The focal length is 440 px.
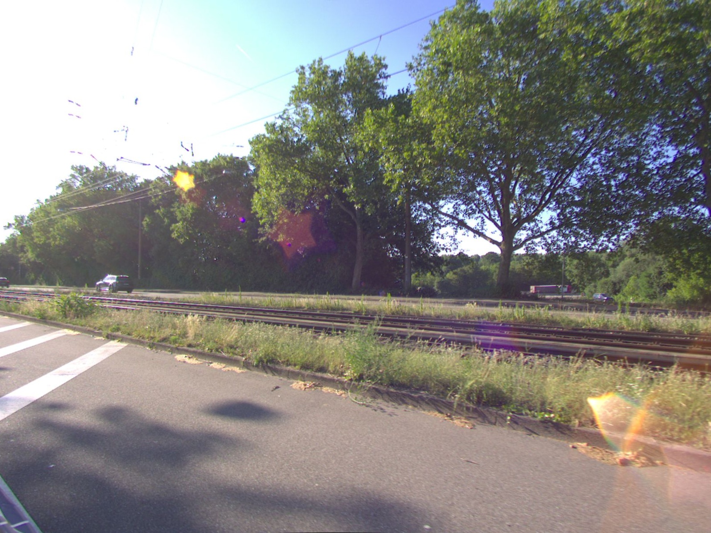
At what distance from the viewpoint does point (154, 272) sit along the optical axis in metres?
55.4

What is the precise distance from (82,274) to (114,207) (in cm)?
1533

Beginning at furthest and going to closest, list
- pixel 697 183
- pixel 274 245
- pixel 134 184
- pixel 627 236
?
1. pixel 134 184
2. pixel 274 245
3. pixel 627 236
4. pixel 697 183

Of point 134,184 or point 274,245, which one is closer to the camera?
point 274,245

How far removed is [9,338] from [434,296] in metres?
24.9

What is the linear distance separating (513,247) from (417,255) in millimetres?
7759

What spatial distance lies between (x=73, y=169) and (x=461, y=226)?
59199 mm

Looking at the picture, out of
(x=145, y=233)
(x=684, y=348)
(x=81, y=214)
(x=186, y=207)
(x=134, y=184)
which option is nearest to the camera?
(x=684, y=348)

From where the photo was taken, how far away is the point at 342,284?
119 ft

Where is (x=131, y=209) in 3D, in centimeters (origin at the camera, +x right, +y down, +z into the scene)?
(-3272, -804, 6335)

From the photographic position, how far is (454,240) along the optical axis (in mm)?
34768

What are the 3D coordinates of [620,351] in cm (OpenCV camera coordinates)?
(460, 143, 795)

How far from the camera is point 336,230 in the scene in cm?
3516

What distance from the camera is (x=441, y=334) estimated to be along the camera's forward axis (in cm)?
1086

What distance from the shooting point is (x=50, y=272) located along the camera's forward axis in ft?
253

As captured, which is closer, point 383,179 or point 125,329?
point 125,329

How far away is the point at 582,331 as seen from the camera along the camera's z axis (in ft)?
36.5

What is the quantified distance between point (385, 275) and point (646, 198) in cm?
2142

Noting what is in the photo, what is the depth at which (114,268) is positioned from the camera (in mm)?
60381

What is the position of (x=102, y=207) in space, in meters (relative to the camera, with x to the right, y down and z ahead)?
(-37.56, -8.57, 64.08)

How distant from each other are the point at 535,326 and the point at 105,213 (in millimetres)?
65267

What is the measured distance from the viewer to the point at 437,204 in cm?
3188

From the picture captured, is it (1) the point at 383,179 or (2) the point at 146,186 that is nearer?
(1) the point at 383,179
